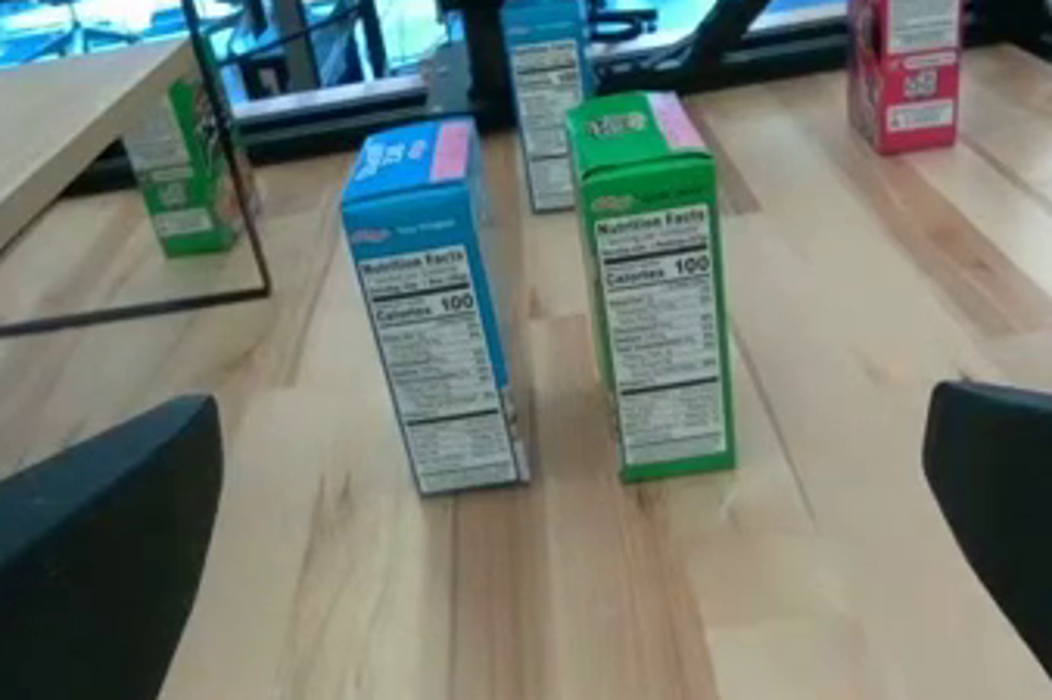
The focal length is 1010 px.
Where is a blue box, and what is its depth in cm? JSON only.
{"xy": [427, 250], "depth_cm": 34.5}
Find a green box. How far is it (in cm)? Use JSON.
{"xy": [642, 169], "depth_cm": 32.6}
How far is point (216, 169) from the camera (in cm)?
63.3
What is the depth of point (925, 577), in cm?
32.0
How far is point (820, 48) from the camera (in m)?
0.769
